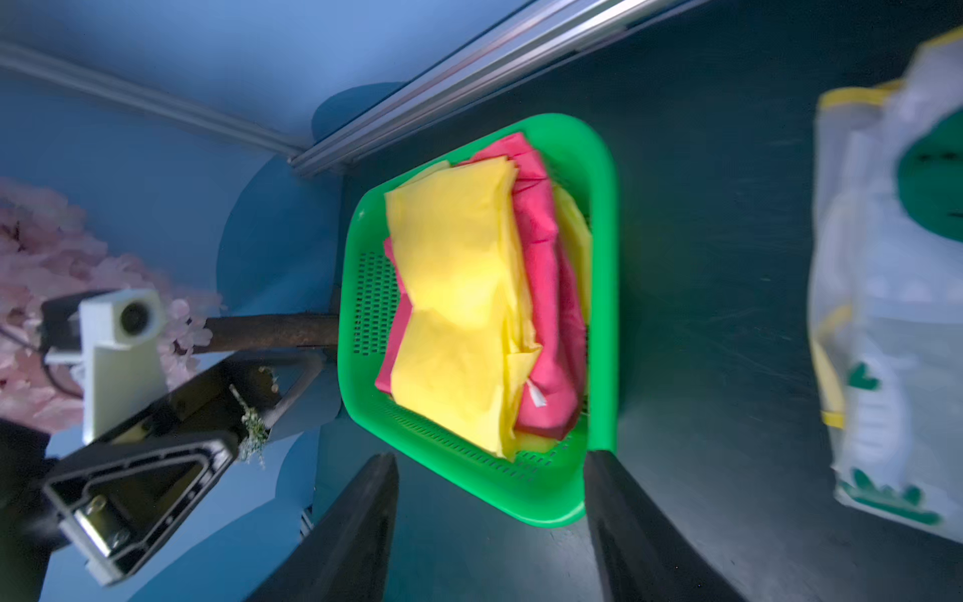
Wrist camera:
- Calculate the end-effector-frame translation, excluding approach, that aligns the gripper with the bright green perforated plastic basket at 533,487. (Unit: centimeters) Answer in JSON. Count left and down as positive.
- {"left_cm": -3.7, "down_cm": 13.1}
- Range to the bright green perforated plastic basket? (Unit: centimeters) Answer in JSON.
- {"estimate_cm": 23.5}
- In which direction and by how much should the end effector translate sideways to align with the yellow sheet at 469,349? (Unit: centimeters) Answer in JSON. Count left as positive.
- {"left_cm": 1.0}
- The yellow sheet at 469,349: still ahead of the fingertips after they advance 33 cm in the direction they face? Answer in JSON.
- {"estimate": false}
